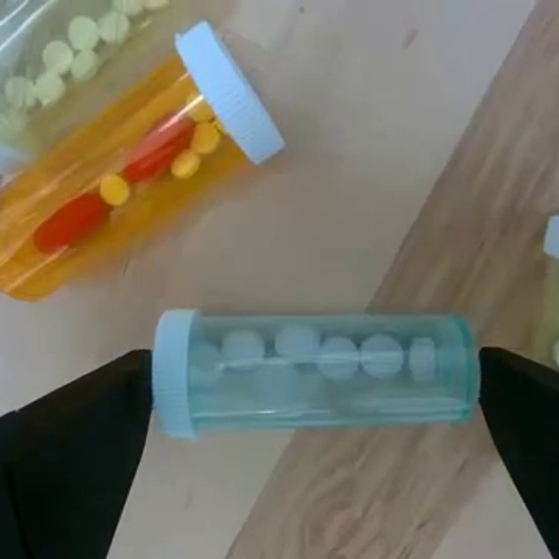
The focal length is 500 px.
Input: Would a sideways shift to the camera's left take the gripper away from or toward the yellow bottle located at [28, 70]?
Options: away from | toward
Output: toward
Input: If you scatter-plot the objects' pixel coordinates on matplotlib's default y-up axes without inverting them, which of the yellow bottle located at [28, 70] or the orange bottle located at [118, 168] is plotted higher?
Options: the orange bottle | the yellow bottle
Output: the orange bottle
Input: After mirroring the image horizontally, which of the two has the larger x coordinate, the green pill bottle located at [314, 370] or the yellow bottle located at [28, 70]?
Options: the green pill bottle | the yellow bottle
Output: the yellow bottle
Input: If I widen the canvas only on the side opposite where the orange bottle located at [118, 168] lies relative to the gripper, do I extend the left or right edge?
Options: left | right
Output: right
Input: Looking through the camera, which side of the green pill bottle located at [314, 370] does the orange bottle located at [118, 168] not sit on, left or right?
Options: right | left
Output: right
